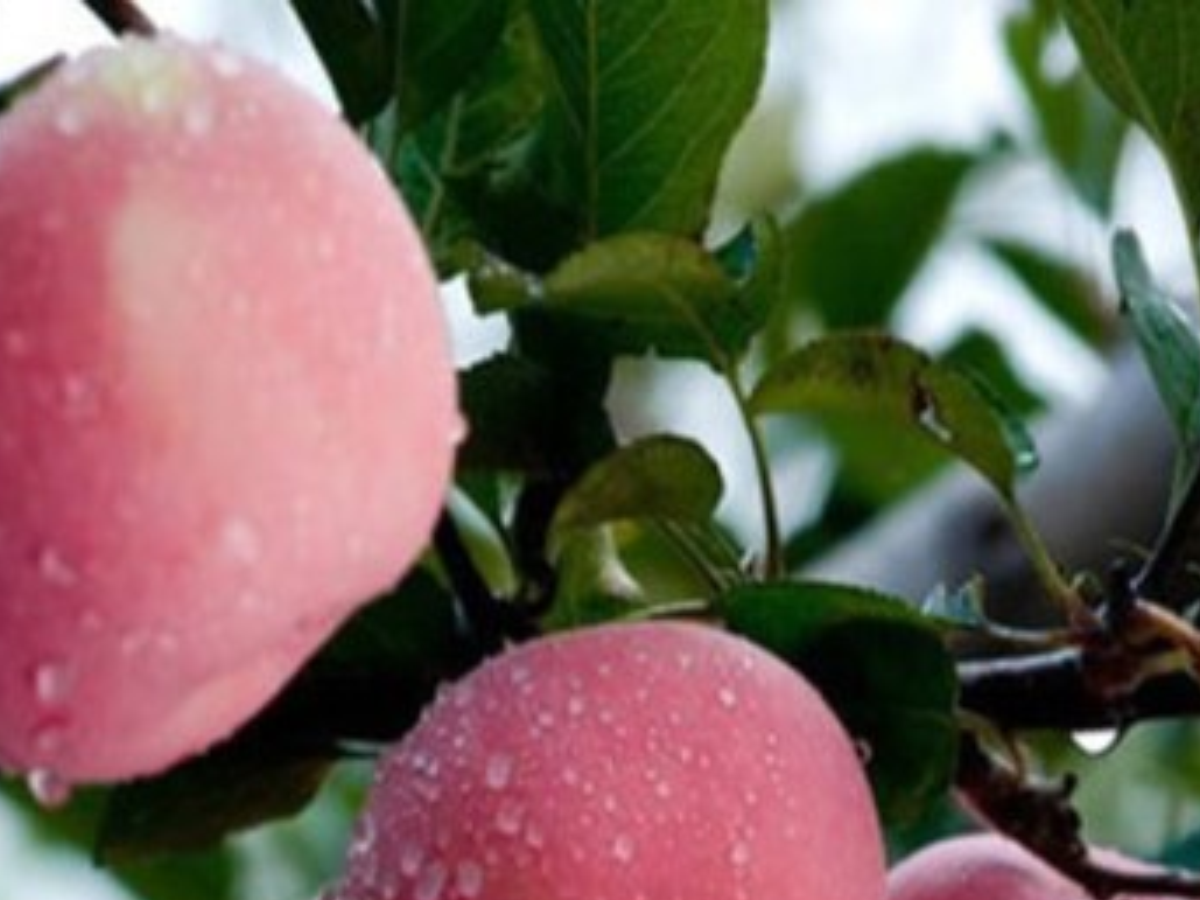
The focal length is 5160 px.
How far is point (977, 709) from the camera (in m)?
0.658
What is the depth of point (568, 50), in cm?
65.3
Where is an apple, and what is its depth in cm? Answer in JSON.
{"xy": [117, 418], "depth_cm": 53.9}
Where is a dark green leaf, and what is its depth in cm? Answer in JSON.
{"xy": [299, 730], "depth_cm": 67.2}
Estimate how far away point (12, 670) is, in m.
0.547
